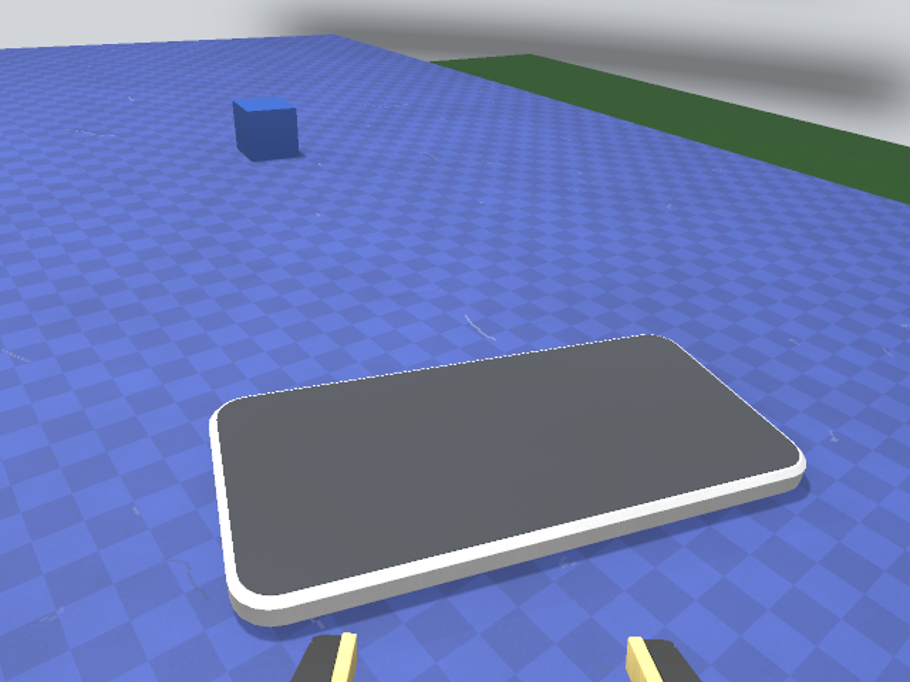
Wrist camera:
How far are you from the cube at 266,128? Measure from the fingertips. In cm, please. 32.6
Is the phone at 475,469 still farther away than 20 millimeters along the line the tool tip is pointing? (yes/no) yes
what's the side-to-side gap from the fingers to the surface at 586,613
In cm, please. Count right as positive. 2.1
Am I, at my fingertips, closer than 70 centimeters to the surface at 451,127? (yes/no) yes
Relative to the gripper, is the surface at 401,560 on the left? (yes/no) yes
